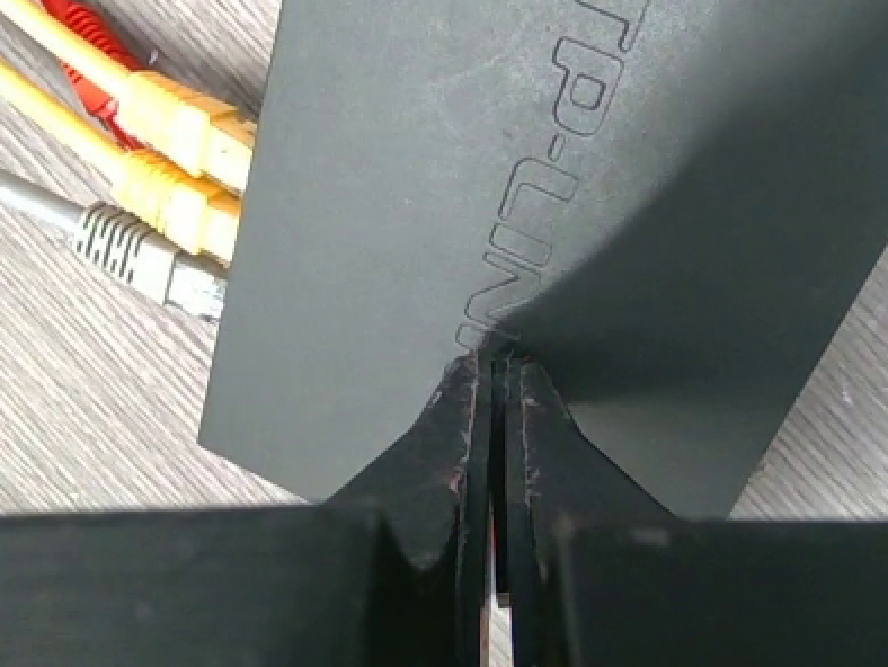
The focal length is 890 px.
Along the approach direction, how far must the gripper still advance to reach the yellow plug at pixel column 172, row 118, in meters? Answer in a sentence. Only counting the approach direction, the yellow plug at pixel column 172, row 118 is forward of the fingertip plane by 0.046 meters.
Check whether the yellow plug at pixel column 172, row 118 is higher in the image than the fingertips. Yes.
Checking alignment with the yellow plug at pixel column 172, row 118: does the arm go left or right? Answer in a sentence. To bring the tool in line with the yellow plug at pixel column 172, row 118, nudge it left.
